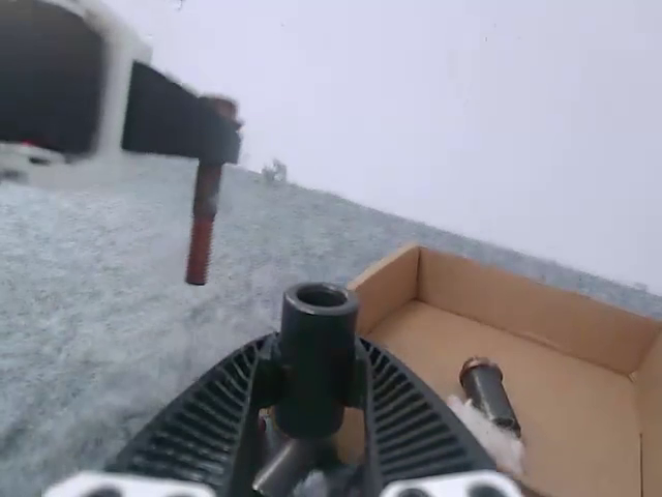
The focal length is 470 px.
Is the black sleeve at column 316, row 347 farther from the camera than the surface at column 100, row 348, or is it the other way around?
Farther: the surface at column 100, row 348
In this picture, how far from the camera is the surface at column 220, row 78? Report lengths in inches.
Somewhere near 22.5 in.
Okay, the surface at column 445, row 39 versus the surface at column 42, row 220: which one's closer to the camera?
The surface at column 42, row 220 is closest.
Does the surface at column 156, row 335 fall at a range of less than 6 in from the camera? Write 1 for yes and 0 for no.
0
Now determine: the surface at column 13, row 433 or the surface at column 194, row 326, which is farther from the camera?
The surface at column 194, row 326 sits farther back.
